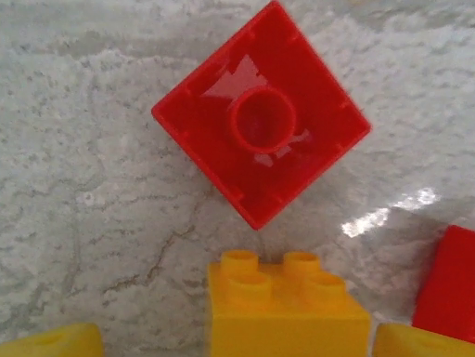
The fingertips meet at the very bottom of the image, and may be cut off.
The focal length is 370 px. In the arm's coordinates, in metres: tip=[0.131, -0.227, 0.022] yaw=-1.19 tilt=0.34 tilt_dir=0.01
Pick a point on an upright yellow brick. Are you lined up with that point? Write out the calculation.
Upright yellow brick: at (288, 346)
Where the gripper would land: (236, 344)
Error right in the image: about 0.008 m
Error up in the image: about 0.010 m
Image right, in the arm's axes = (cos(yaw), sin(yaw)) = (cos(-1.19), sin(-1.19)) = (0.372, -0.928)
Image up, in the arm's axes = (-sin(yaw), cos(yaw)) = (0.928, 0.372)
Move = error right * image right + error up * image up = 0.008 * (0.372, -0.928) + 0.010 * (0.928, 0.372) = (0.012, -0.004) m
New position = tip + move = (0.131, -0.227) + (0.012, -0.004) = (0.143, -0.231) m
Distance to move = sqrt(0.012^2 + (-0.004)^2) = 0.013 m
Lined up (within 0.02 m)? 0.013 < 0.02, so yes
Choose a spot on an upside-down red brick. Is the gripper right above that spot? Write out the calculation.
Upside-down red brick: at (262, 113)
Where the gripper would land: (236, 344)
Error right in the image: about 0.005 m
Error up in the image: about 0.056 m
Image right, in the arm's axes = (cos(yaw), sin(yaw)) = (cos(-1.19), sin(-1.19)) = (0.372, -0.928)
Image up, in the arm's axes = (-sin(yaw), cos(yaw)) = (0.928, 0.372)
Move = error right * image right + error up * image up = 0.005 * (0.372, -0.928) + 0.056 * (0.928, 0.372) = (0.054, 0.016) m
New position = tip + move = (0.131, -0.227) + (0.054, 0.016) = (0.185, -0.211) m
Distance to move = sqrt(0.054^2 + 0.016^2) = 0.056 m
Lined up (within 0.02 m)? 0.056 >= 0.02, so no
